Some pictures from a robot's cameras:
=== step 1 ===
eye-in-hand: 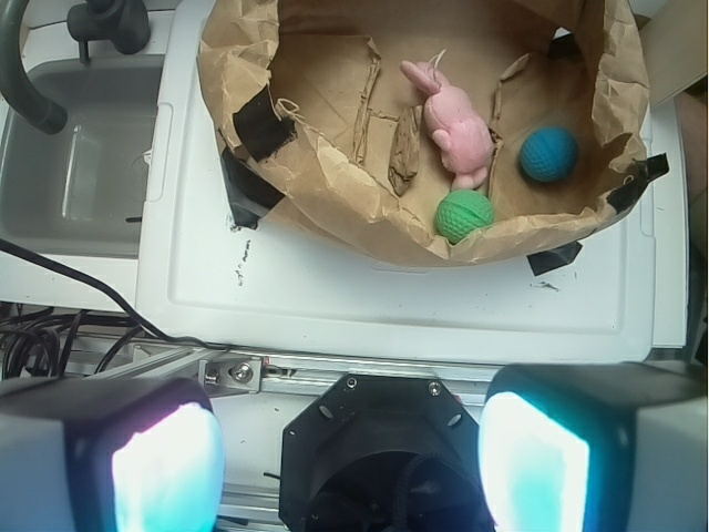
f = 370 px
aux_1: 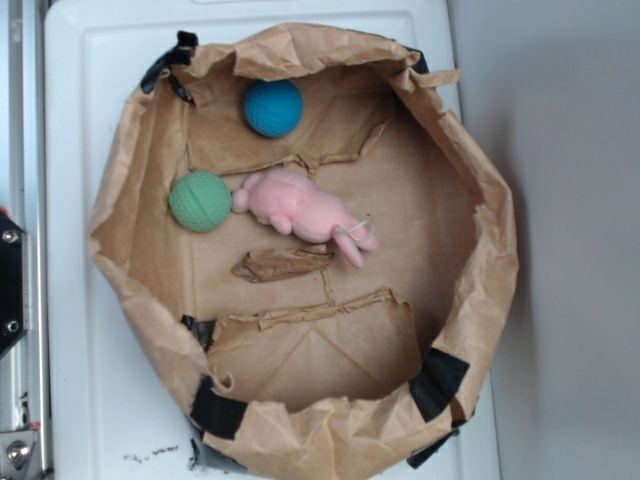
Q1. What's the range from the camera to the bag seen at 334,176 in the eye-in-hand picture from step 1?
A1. About 16.4 cm

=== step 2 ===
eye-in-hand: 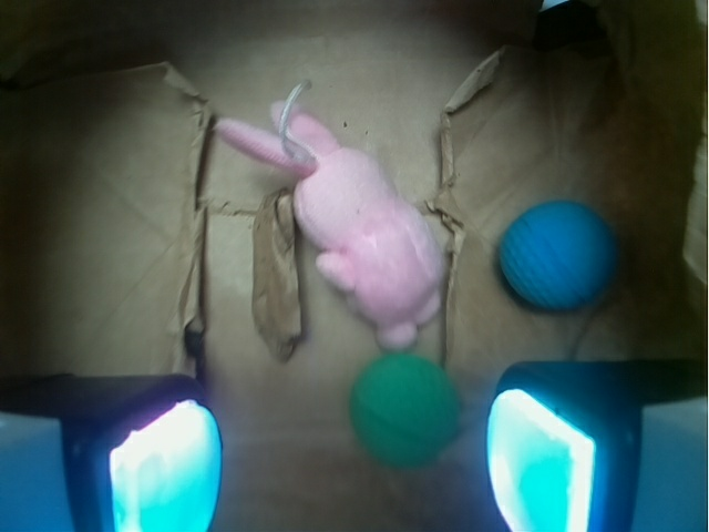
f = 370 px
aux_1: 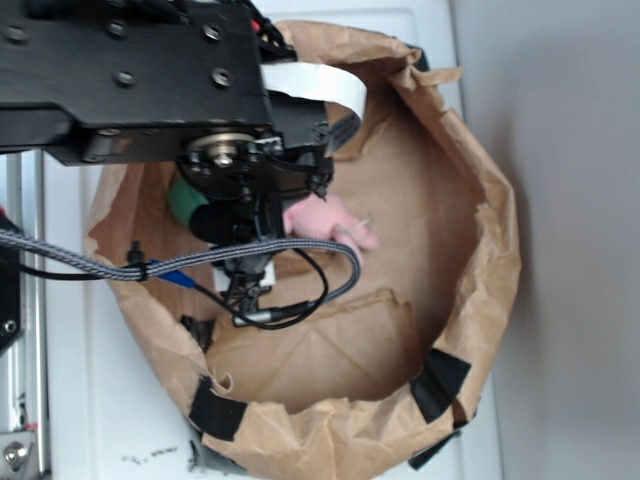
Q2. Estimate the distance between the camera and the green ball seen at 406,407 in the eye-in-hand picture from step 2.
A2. About 12.0 cm

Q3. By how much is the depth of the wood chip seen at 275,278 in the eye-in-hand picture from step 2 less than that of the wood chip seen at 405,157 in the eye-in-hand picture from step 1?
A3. 13.4 cm

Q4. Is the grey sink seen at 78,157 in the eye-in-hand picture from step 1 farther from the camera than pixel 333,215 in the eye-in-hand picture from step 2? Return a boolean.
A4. True

